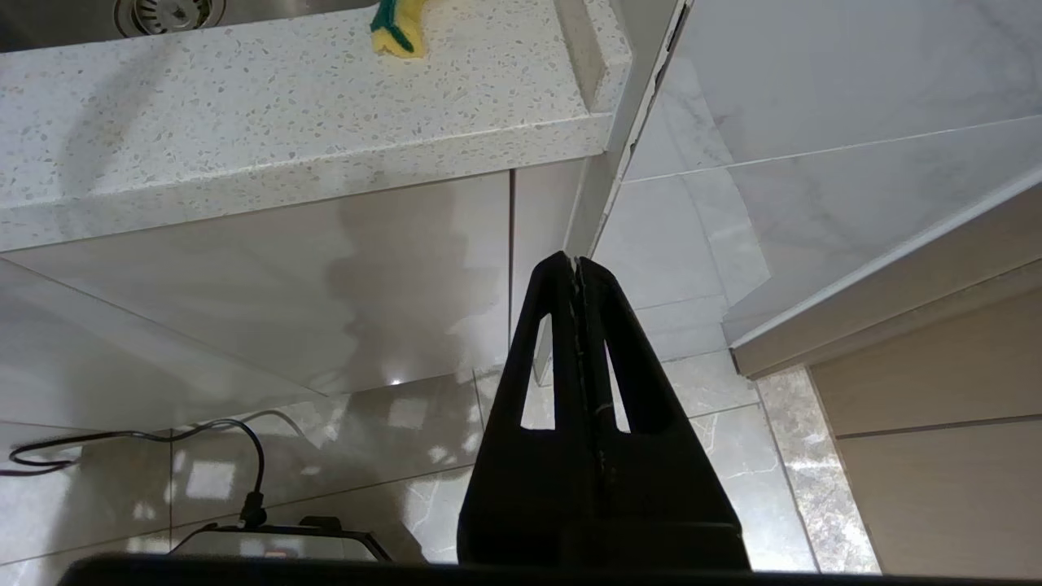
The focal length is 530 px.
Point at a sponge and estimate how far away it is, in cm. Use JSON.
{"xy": [396, 29], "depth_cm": 28.8}
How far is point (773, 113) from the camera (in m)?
0.32
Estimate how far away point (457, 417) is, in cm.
104.9
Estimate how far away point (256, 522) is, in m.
0.90
